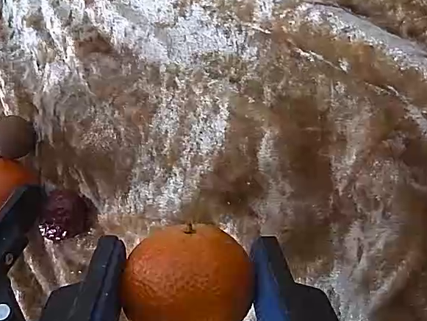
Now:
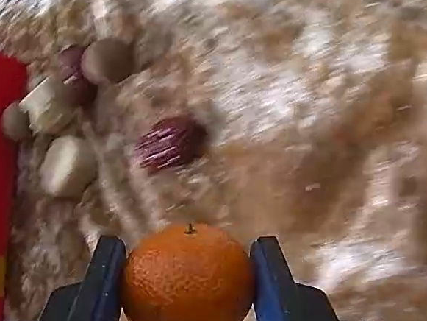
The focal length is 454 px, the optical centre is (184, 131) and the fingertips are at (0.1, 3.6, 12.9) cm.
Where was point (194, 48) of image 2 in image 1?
[74, 127]
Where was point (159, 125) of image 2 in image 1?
[57, 198]
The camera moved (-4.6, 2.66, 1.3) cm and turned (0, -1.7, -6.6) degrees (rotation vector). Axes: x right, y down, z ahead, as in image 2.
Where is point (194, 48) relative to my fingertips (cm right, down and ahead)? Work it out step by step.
In image 1: (74, 127)
Lens distortion: small
Corrected for the turn = (74, 127) rotated by (0, 1.7, 6.6) degrees = (89, 115)
Shift in x = 89 - 194 = -105 px
Pixels from centre = 89 - 184 = -95 px
Depth = (focal length * move right - pixels from centre * move ahead) / shift = (454 * (-4.6) - (-95) * 1.3) / (-105) = (-2088.4 - (-123.5)) / (-105) = -1964.9 / (-105) = 18.7 cm
Right of the camera = (x - centre x) * depth / focal length = (194 - 184) * 18.7 / 454 = 0.4 cm
Down from the camera = (y - centre y) * depth / focal length = (48 - 131) * 18.7 / 454 = -3.4 cm
Offset = (right, down, depth) - fingertips = (0.4, -3.4, 18.7) - (0.1, 3.6, 12.9) = (0.3, -7.0, 5.8) cm
Between the fingers? no
